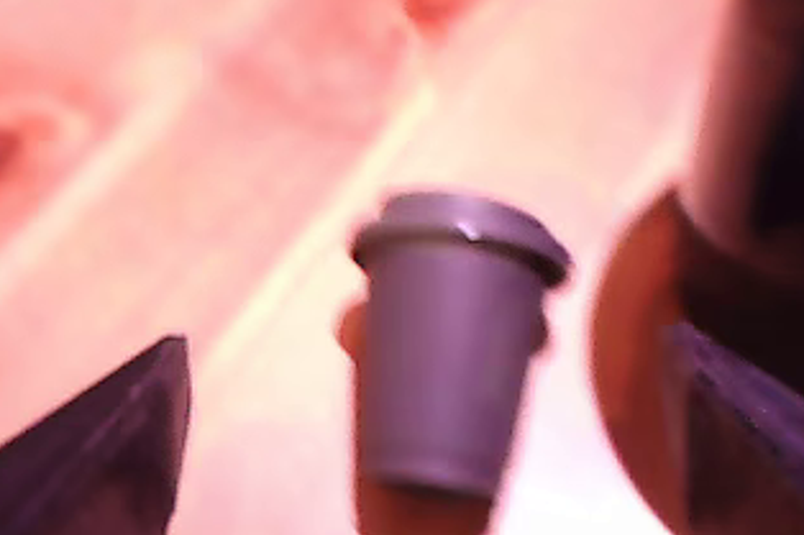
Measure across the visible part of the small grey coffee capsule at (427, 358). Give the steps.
Physical span ~ 4.4 cm
Edges: (386, 485), (481, 198)
Span in the image = sqrt((481 - 386)**2 + (485 - 198)**2) = 302 px
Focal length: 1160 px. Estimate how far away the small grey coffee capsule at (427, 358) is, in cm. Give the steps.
Distance = focal length * physical span / span in the image = 1160 * 4.4 / 302 = 16.9 cm
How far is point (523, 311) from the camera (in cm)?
17.9
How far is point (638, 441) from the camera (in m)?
0.186
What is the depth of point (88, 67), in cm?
24.3
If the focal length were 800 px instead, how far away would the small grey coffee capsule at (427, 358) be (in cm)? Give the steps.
Distance = focal length * physical span / span in the image = 800 * 4.4 / 302 = 11.7 cm
